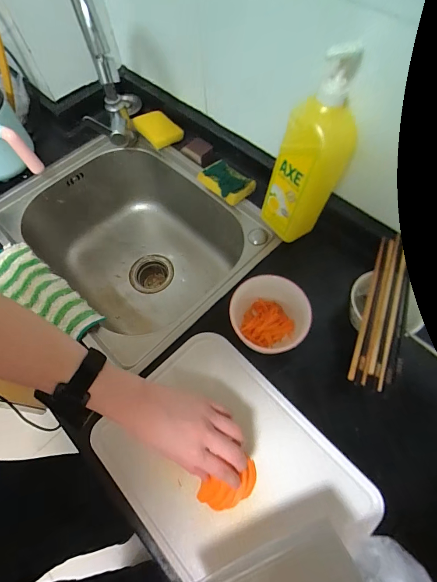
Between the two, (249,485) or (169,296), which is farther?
(169,296)

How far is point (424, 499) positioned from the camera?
1.283ft

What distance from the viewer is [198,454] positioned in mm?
346

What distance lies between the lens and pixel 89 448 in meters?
0.432

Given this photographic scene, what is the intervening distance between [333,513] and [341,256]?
0.407 m

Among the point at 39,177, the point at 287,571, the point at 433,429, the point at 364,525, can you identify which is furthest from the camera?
the point at 39,177

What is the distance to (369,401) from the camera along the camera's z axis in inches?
17.29

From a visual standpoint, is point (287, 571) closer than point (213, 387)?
Yes

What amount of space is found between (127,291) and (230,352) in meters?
0.389

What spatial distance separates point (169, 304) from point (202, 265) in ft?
0.418

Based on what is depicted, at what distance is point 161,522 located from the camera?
1.278 ft

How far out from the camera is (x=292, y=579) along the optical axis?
0.958ft

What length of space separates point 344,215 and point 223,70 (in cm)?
67.4

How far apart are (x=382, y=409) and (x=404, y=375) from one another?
57 millimetres

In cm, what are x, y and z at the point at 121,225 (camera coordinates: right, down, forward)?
(-26.6, -18.1, 85.2)

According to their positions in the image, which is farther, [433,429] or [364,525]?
[433,429]

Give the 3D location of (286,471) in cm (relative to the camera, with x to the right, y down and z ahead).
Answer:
(8.9, 23.7, 40.9)

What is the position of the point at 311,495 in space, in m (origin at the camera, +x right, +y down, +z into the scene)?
(0.118, 0.260, 0.395)

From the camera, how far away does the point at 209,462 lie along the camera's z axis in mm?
348

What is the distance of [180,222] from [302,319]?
48.5 cm

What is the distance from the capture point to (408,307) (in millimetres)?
445

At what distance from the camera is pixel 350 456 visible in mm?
424

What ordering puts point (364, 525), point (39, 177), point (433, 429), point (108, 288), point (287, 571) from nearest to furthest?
point (287, 571)
point (364, 525)
point (433, 429)
point (39, 177)
point (108, 288)
